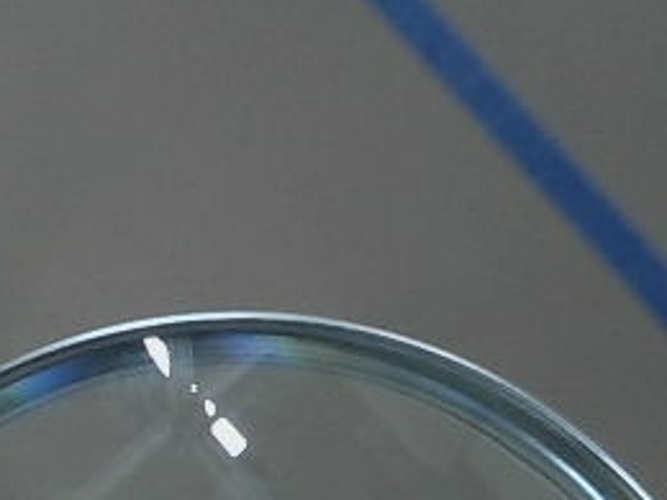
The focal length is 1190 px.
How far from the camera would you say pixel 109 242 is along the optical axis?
259 millimetres

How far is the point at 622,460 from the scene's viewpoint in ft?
0.888

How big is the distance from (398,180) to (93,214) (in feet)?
0.223

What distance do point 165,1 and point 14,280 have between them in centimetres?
7.1

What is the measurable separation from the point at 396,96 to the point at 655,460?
9.8 centimetres

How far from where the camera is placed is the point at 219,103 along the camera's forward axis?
10.42 inches

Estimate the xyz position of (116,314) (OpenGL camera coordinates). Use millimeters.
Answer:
(-48, -14, -259)

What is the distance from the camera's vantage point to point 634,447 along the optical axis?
0.271 meters

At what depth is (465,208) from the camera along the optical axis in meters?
0.270

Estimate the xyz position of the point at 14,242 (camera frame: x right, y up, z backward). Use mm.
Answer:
(-70, 2, -257)

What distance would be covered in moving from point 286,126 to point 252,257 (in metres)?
0.030

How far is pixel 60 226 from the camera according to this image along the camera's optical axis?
0.258 metres

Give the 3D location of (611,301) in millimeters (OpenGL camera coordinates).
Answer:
(61, -11, -272)

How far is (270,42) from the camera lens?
0.875ft

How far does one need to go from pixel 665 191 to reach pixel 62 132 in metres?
0.134

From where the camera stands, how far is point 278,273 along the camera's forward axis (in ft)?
0.865

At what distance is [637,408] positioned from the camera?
27.1 centimetres
